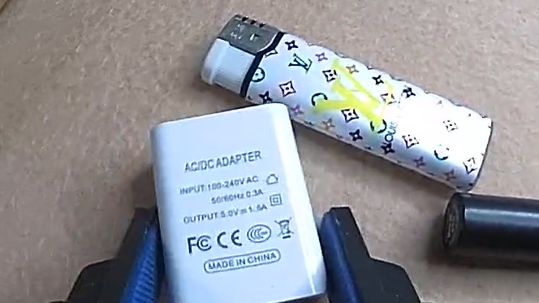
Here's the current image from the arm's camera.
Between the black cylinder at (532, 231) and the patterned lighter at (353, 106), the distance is 59 mm.
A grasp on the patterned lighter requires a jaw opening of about 22 mm.
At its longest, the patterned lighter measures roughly 82 mm.
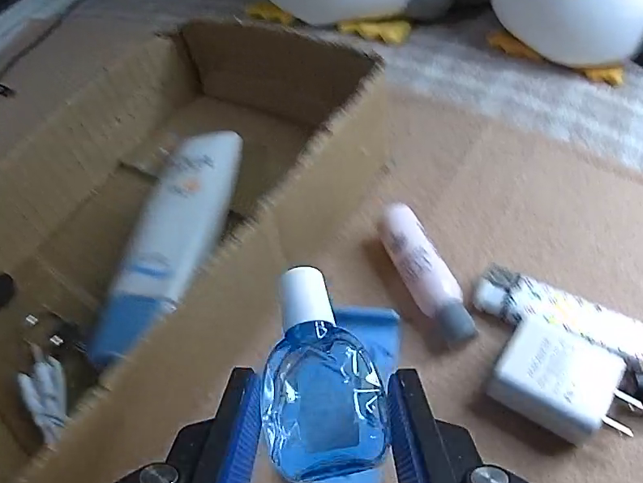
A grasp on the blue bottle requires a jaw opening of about 27 mm.
